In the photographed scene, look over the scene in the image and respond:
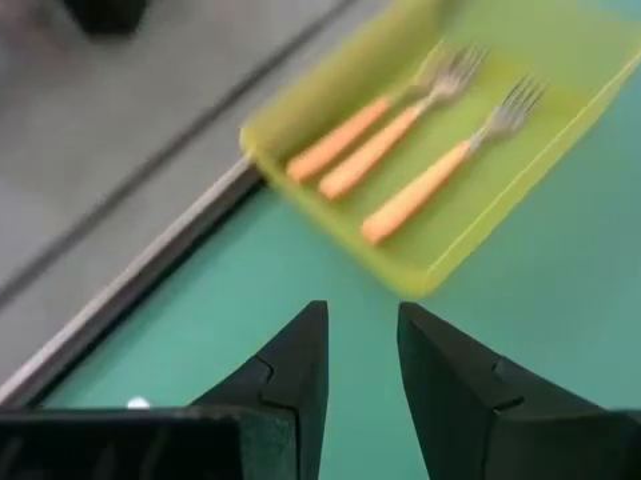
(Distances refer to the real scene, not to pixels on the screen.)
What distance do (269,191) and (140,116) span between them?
1.686 metres

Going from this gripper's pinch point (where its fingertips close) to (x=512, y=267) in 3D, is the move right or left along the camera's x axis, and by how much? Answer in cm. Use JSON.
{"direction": "right", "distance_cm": 12.4}

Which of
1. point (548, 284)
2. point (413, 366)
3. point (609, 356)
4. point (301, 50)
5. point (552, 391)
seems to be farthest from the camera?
point (301, 50)

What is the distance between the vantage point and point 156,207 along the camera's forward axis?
5.177 ft

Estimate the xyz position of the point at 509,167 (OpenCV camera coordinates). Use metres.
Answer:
(0.150, -0.058, 0.340)

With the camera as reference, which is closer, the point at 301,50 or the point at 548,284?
the point at 548,284

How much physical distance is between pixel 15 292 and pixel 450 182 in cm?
167.3

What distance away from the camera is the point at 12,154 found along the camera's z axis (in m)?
1.881

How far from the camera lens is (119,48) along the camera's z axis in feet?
6.902

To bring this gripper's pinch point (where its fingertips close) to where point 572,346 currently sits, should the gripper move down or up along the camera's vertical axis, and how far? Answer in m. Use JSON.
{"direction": "down", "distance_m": 0.047}

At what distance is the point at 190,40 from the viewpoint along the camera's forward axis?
79.57 inches

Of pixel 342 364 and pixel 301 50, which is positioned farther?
pixel 301 50

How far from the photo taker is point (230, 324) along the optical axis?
0.327 m

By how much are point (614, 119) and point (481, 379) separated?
365mm

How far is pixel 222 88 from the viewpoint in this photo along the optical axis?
5.952ft

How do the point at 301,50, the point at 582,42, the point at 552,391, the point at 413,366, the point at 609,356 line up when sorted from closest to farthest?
the point at 552,391
the point at 413,366
the point at 609,356
the point at 582,42
the point at 301,50

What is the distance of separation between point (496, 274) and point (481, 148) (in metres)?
0.112

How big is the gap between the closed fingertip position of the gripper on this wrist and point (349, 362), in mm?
197

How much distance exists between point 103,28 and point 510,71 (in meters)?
2.294

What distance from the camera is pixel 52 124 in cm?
192.3

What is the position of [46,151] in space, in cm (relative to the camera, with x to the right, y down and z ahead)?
(-117.4, -38.0, 184.7)

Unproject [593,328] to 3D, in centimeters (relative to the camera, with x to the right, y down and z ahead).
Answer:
(17.5, 5.7, 27.2)

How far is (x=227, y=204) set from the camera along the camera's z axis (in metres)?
0.370

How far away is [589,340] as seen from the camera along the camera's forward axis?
0.269m

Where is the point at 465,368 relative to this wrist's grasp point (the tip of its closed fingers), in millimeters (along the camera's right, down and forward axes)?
(13, 1, -39)

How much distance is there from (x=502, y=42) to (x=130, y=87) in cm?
193.1
